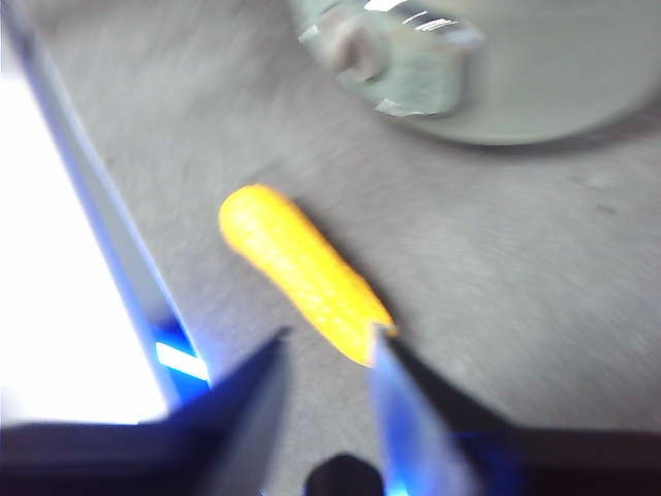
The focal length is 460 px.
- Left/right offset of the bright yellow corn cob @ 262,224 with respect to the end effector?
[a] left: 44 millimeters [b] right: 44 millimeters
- [a]
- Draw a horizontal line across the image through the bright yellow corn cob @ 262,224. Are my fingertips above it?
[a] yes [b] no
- [b]
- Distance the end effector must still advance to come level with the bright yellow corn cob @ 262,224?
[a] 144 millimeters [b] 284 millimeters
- [a]
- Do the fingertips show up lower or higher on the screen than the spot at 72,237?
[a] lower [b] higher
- [a]
